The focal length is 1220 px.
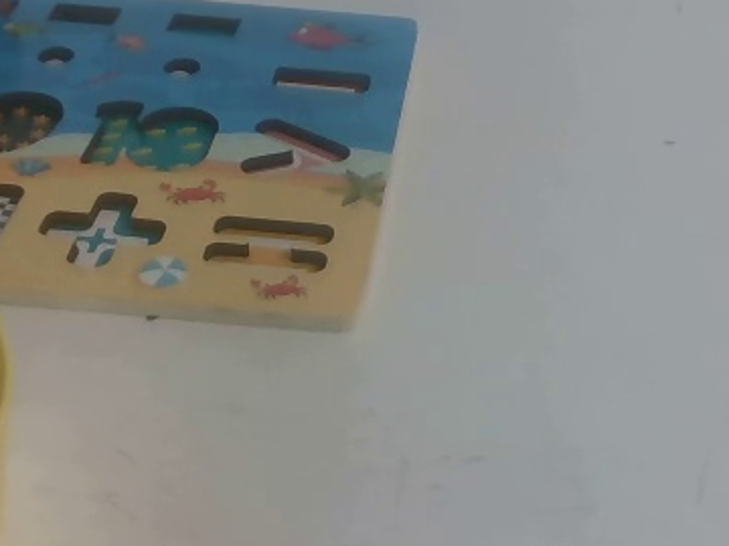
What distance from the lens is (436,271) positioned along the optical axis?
364 mm

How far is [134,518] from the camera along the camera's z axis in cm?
29.2

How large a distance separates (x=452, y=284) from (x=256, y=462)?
8.8 cm

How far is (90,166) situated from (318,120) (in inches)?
3.08

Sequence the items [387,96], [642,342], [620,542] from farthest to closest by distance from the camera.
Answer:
[387,96], [642,342], [620,542]

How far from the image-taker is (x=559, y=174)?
406 mm

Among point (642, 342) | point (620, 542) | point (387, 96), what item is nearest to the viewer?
point (620, 542)

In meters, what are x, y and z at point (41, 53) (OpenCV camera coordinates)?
(-0.118, -0.080, 0.462)

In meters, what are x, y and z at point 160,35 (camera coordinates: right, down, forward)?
(-0.077, -0.090, 0.475)

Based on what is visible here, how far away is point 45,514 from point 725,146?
0.835ft

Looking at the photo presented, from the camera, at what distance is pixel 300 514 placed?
0.951 feet

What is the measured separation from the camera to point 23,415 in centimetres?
32.2

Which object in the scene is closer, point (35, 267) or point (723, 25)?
point (35, 267)

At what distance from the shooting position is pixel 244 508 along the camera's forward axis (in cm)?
29.2

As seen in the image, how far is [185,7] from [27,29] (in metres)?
0.061

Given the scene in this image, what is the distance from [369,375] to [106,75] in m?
0.181

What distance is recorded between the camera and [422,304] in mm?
352

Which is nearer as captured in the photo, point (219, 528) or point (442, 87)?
point (219, 528)

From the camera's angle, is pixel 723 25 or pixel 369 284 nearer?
pixel 369 284

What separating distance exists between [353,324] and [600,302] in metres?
0.072

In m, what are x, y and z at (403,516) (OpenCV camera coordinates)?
(0.009, 0.058, 0.288)

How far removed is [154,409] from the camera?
0.322 meters

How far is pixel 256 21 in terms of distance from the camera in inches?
19.01
